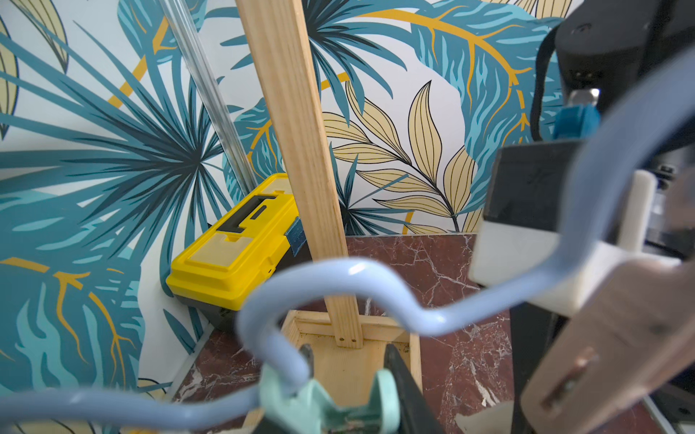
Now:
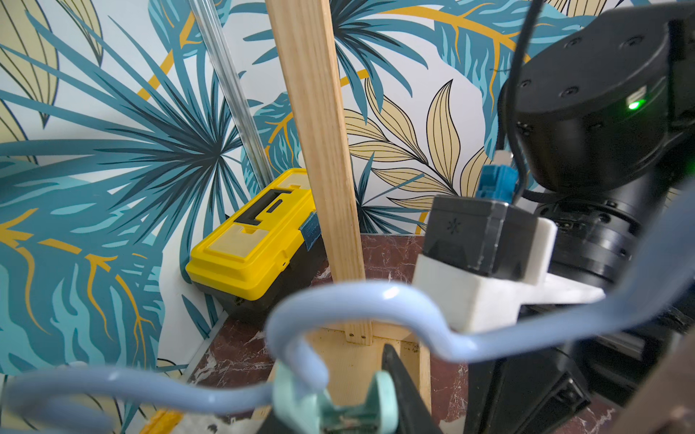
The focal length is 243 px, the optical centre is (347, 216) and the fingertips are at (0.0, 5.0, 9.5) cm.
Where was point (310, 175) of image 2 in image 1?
[291, 178]
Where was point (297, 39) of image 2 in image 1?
[270, 40]
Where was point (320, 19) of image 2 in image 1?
[293, 19]
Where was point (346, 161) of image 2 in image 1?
[326, 162]
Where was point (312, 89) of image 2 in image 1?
[288, 90]
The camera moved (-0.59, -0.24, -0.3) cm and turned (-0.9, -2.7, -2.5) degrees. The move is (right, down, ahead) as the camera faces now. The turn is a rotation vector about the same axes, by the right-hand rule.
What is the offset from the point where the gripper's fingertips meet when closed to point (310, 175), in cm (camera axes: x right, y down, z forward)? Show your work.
Same point in image 1: (291, 178)
Lens distortion: small
With the camera's turn undone = (291, 178) rotated by (0.9, 2.7, 2.5) degrees = (305, 172)
Parallax in x = 305 − 310 = -5 px, too small to triangulate
Depth by eye ≈ 26.0 cm
Right of the camera ≈ -3.9 cm
Down from the camera ≈ -4.1 cm
From the fingertips = (right, down, depth) − fingertips = (-3.9, -4.1, 26.0) − (0.0, 5.0, 9.5) = (-3.9, -9.1, 16.5) cm
Would closing now pinch that exact spot? no
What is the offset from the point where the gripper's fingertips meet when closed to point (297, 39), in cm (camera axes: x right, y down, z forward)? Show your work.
Same point in image 1: (270, 40)
Lens distortion: small
With the camera's turn undone = (270, 40) rotated by (0.9, 2.7, 2.5) degrees = (289, 34)
Parallax in x = 289 − 297 = -8 px, too small to triangulate
Depth by eye ≈ 19.4 cm
Right of the camera ≈ -4.0 cm
Down from the camera ≈ -13.2 cm
From the fingertips = (right, down, depth) − fingertips = (-4.0, -13.2, 19.4) − (0.0, 5.0, 9.5) = (-4.0, -18.2, 9.9) cm
Would closing now pinch that exact spot? no
